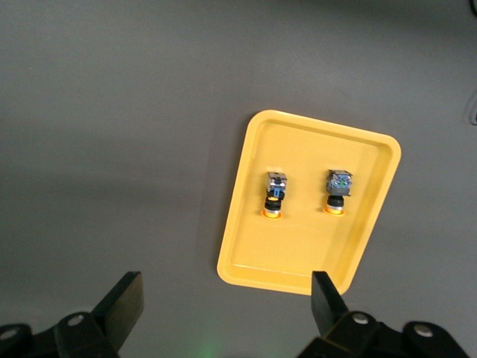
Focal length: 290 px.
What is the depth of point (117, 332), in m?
0.122
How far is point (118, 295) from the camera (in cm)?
12.5
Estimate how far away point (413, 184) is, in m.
0.534
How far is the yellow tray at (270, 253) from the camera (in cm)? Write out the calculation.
True size ≈ 26.3 cm
Edges: (233, 192), (374, 223)
Size in the image = √((374 - 233)² + (223 - 192)²) = 144 px
Distance from the camera = focal length × true size / size in the image = 290 × 26.3 / 144 = 53.0 cm
